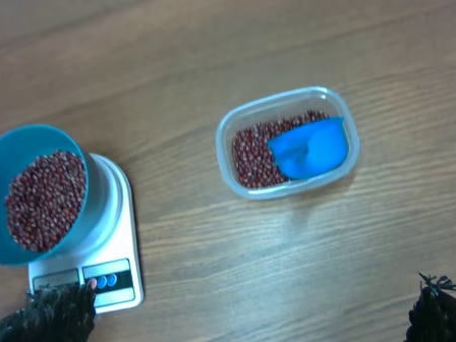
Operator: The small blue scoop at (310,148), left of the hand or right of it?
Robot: right
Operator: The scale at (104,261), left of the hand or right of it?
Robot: left
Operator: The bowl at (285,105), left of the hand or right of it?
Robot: right
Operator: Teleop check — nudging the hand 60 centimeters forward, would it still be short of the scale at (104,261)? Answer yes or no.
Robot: no
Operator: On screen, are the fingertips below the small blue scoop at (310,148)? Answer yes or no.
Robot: yes
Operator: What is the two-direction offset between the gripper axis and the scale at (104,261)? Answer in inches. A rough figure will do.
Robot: 8 inches to the left, 8 inches down
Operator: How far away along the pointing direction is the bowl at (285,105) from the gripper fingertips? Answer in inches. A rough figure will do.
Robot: 13 inches
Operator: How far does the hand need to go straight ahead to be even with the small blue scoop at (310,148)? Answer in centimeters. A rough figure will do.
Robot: 26 centimeters
